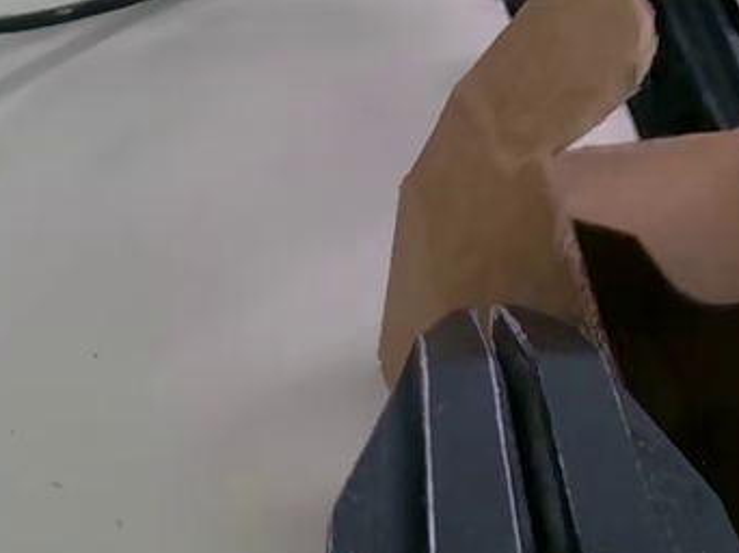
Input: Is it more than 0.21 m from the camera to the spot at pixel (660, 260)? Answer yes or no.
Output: no
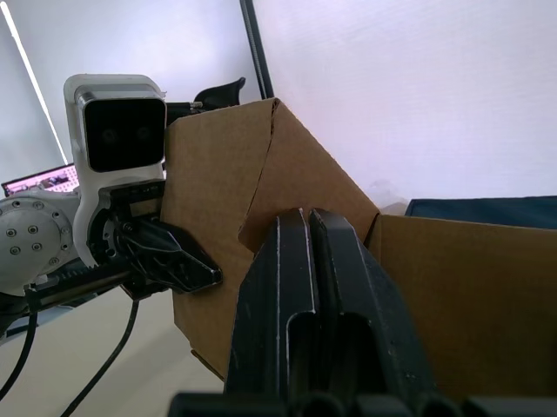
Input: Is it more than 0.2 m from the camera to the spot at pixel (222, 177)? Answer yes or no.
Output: no
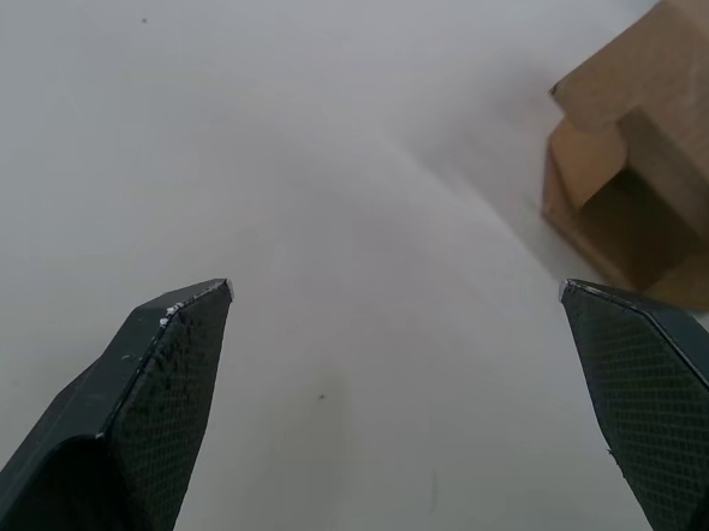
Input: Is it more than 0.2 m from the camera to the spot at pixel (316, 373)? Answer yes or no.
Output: no
